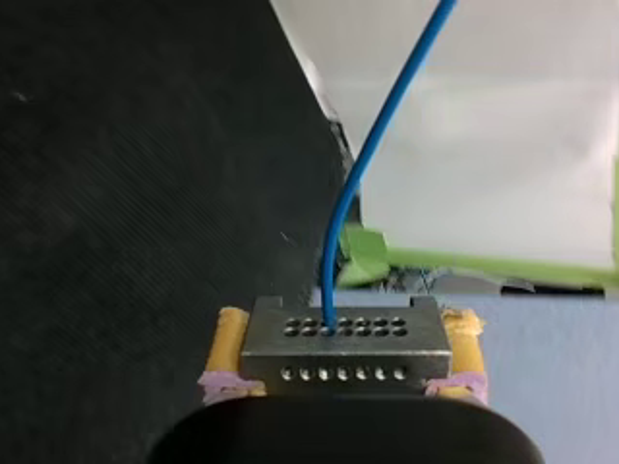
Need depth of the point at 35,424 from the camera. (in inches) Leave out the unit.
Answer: 13.4
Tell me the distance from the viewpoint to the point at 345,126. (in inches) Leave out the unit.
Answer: 24.0
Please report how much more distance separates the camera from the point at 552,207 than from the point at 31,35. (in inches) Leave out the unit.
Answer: 6.6
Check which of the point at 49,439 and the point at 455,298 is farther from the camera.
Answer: point at 455,298
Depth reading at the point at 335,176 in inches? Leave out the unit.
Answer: 24.1
